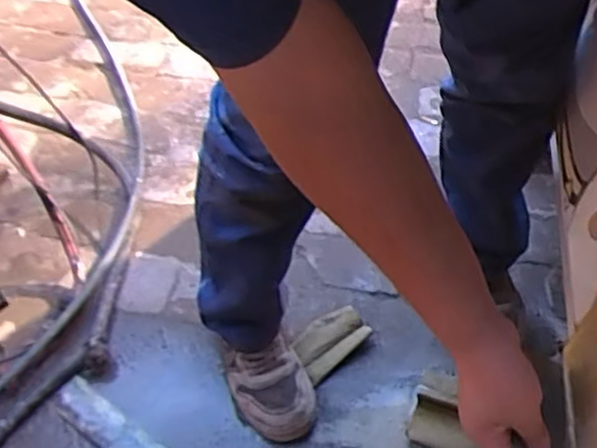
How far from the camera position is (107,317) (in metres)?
1.147

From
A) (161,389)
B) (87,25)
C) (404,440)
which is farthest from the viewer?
(87,25)

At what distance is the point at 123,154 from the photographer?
1.401 meters

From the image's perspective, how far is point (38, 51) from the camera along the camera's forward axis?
1686 millimetres

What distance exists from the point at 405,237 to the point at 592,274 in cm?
26.2

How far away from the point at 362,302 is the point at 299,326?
115mm

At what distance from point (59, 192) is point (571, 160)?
1.007 m

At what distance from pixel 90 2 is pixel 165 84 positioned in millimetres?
456

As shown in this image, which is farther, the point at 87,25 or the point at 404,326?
the point at 87,25

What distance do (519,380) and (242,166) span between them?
1.210 ft

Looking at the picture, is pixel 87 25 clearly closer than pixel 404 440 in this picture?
No

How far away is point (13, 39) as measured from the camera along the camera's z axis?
1766mm

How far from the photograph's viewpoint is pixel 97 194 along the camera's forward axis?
1.334 meters

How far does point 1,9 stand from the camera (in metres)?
1.858

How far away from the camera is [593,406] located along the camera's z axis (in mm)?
541

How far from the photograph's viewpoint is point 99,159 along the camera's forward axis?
137.0 cm

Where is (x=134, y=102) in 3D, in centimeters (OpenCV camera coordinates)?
(-35.2, -26.9, 151.9)

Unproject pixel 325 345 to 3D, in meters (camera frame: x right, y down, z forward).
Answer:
(0.048, 0.193, 1.054)

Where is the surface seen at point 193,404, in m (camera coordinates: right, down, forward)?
(-0.151, 0.271, 1.030)

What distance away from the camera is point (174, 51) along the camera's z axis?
1633mm

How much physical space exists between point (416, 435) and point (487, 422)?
467mm

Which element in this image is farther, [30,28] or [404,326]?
[30,28]

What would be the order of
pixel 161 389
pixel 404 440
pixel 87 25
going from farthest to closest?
1. pixel 87 25
2. pixel 161 389
3. pixel 404 440
